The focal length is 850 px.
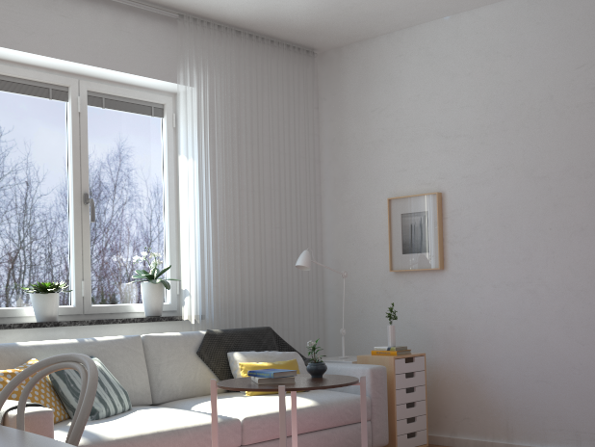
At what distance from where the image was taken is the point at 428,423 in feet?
19.0

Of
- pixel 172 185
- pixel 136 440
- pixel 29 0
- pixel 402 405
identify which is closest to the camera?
pixel 136 440

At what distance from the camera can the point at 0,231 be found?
16.3ft

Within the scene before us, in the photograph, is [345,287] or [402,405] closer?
[402,405]

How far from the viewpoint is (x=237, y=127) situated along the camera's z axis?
5895 mm

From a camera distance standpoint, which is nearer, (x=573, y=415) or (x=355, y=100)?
(x=573, y=415)

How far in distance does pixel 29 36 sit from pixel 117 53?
59 cm

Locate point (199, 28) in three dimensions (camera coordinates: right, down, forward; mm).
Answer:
(-638, -1275, 5720)

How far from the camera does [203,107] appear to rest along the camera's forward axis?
5.72 metres

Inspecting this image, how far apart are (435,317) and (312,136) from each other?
1.67 metres

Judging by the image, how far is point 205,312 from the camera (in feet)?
18.3

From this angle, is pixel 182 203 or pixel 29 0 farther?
pixel 182 203

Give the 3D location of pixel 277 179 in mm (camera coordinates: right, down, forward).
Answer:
(-139, -310, 6143)

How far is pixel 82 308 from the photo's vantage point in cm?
526

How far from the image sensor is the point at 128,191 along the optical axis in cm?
563

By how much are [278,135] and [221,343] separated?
5.51 ft

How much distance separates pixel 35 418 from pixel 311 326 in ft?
9.92

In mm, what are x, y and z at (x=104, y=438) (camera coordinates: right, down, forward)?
(-857, 956, 3770)

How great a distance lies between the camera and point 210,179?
5.73 meters

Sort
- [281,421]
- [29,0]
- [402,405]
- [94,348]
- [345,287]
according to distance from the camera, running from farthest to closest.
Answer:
[345,287], [402,405], [29,0], [94,348], [281,421]

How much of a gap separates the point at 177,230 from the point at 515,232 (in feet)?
7.38

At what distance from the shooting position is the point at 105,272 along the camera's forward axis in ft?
17.9

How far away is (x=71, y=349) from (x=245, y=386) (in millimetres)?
1447
